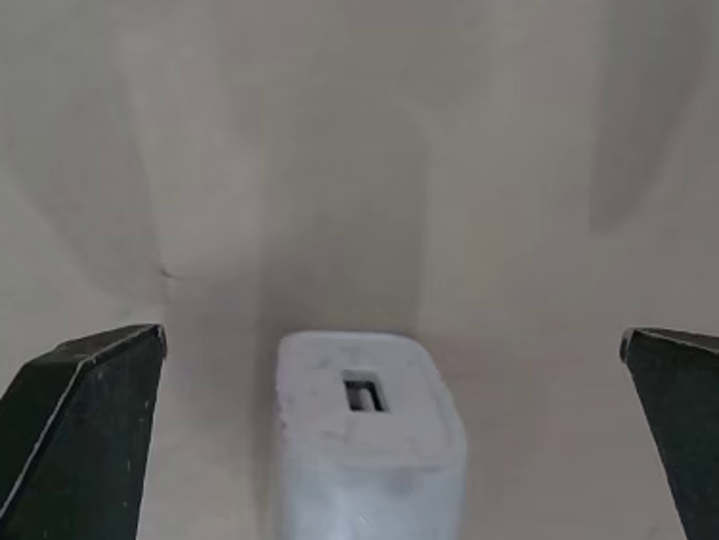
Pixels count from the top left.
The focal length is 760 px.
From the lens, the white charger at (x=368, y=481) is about 9.2 cm away.
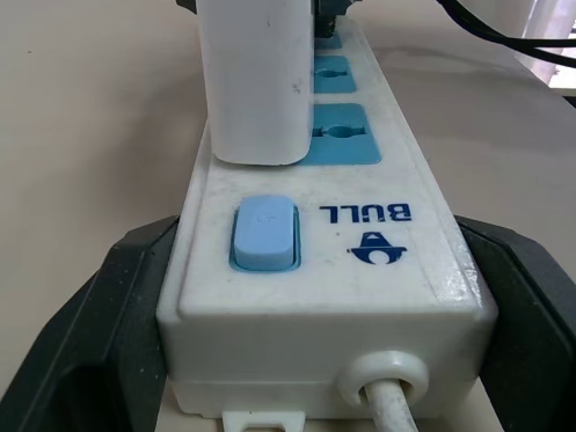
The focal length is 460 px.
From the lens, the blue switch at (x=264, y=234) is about 8.4 cm away.
